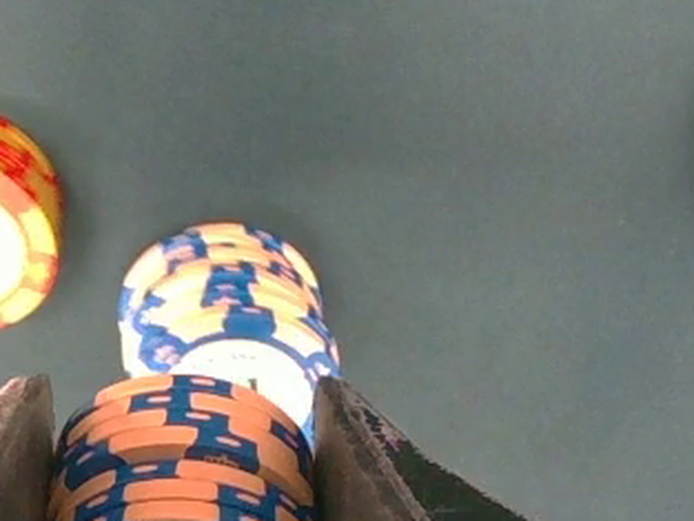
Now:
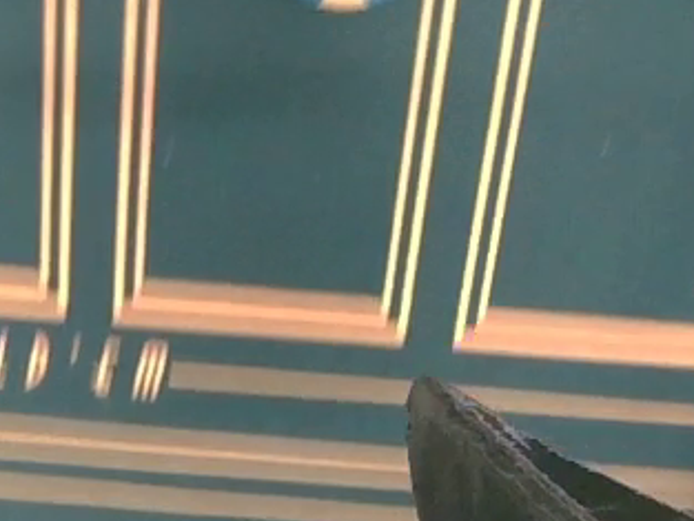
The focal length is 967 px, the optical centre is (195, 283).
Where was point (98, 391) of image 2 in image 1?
out of view
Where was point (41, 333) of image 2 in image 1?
out of view
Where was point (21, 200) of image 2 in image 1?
out of view
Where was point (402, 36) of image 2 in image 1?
out of view
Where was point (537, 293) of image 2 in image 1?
out of view
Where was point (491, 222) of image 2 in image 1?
out of view
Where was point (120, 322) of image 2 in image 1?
out of view
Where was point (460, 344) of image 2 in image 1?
out of view
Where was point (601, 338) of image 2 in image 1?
out of view
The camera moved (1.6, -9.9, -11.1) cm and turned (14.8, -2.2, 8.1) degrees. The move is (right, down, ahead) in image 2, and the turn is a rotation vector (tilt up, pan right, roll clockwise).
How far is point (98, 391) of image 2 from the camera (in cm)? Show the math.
Same point in image 1: out of view, so can't triangulate
Depth: about 26.8 cm
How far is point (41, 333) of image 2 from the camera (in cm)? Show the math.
Same point in image 1: out of view, so can't triangulate
Depth: about 26.3 cm
